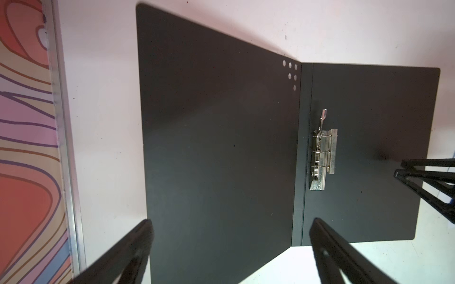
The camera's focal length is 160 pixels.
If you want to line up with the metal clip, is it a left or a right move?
Right

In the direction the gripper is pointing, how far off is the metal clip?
18.4 cm

